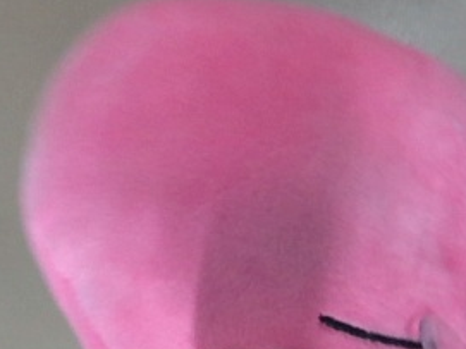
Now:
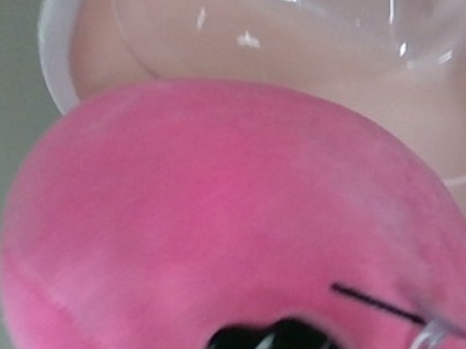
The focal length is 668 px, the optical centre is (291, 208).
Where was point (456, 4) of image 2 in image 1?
out of view
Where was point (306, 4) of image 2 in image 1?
out of view
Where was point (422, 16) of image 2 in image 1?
out of view
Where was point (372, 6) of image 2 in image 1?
out of view
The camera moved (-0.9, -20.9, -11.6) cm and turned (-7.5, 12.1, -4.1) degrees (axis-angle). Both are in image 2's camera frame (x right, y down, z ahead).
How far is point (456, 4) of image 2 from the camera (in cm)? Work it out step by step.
In image 1: out of view, so can't triangulate
Estimated depth ≈ 37.7 cm
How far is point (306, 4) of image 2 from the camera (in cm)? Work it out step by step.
In image 1: out of view, so can't triangulate
Estimated depth ≈ 38.0 cm
